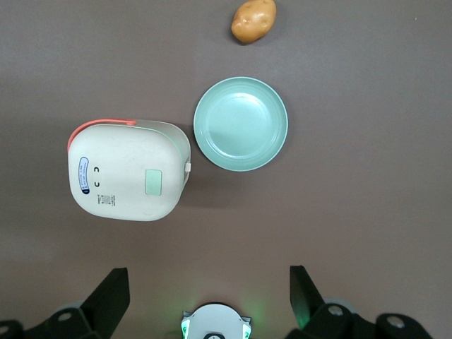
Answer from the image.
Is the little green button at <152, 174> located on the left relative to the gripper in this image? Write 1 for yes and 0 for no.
1
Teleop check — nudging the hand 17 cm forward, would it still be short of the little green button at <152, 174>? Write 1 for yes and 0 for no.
1
